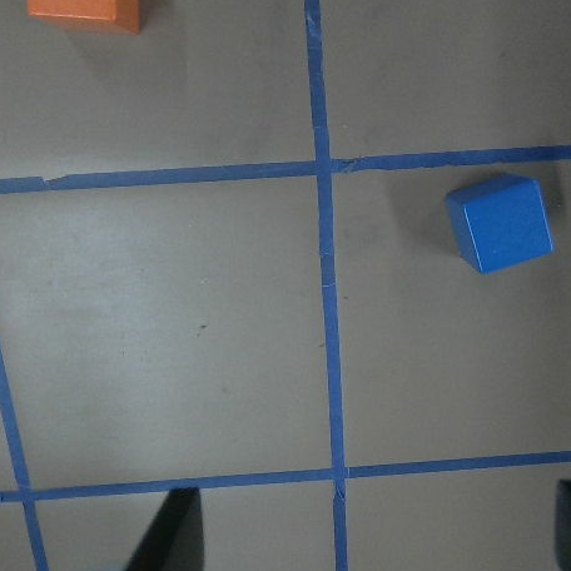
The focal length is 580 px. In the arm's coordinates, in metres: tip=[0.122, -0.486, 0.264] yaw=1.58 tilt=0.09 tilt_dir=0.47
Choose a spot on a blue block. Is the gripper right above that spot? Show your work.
Blue block: pixel (500, 224)
Where the gripper would land: (333, 295)
Gap right in the image: about 0.102 m
Gap up in the image: about 0.053 m
Image right, in the arm's axes = (cos(yaw), sin(yaw)) = (cos(1.58), sin(1.58)) = (-0.009, 1.000)
Image up, in the arm's axes = (-sin(yaw), cos(yaw)) = (-1.000, -0.009)
Move = gap right * image right + gap up * image up = 0.102 * (-0.009, 1.000) + 0.053 * (-1.000, -0.009) = (-0.054, 0.102) m
New position = tip + move = (0.122, -0.486) + (-0.054, 0.102) = (0.068, -0.384) m
Distance to move = sqrt((-0.054)^2 + 0.102^2) = 0.115 m
Lined up (within 0.02 m)? 0.115 >= 0.02, so no
